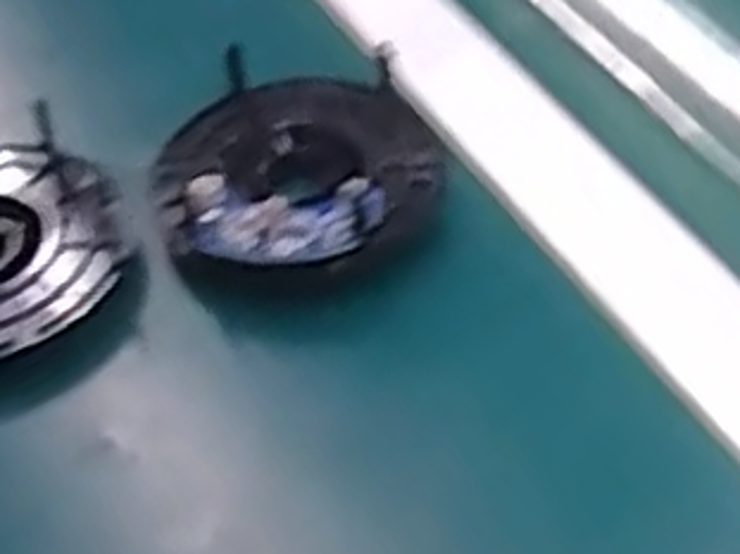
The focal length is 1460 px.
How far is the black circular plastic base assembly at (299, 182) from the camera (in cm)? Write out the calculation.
Edge pixels: (152, 167), (448, 167)
Physical span ≈ 10.5 cm
Apparent span = 448 - 152 = 296 px
Depth = focal length · physical span / apparent span = 1460 · 10.5 / 296 = 51.8 cm
